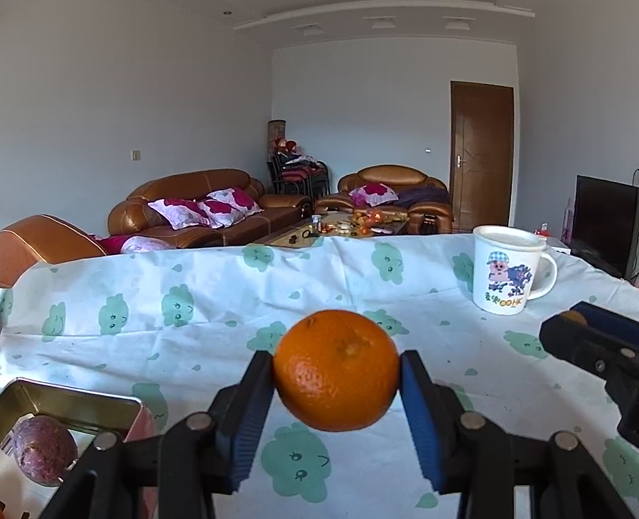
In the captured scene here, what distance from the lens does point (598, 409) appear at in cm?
17.9

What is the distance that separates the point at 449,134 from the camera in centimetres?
390.3

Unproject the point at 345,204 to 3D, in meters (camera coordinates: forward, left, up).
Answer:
(3.510, -0.283, 0.595)

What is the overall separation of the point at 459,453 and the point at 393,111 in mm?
4609

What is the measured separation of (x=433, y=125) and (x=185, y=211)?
332.2 cm

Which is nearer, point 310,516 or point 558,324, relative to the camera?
point 558,324

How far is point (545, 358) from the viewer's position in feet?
0.87

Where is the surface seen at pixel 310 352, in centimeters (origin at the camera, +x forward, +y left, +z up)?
(10.3, 0.3, -3.0)

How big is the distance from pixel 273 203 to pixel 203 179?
835 millimetres

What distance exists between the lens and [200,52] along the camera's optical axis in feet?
9.95

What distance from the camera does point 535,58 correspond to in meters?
2.60

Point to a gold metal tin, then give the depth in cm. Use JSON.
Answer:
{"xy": [73, 397], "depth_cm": 17.3}

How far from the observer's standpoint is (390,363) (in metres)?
0.11

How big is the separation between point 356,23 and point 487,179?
271.4 centimetres

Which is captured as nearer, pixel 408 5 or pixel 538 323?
pixel 538 323

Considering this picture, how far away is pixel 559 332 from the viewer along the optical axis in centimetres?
11.7

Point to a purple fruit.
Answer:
(45, 450)

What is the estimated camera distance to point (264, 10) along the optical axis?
308.4 centimetres

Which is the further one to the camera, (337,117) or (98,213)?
(337,117)
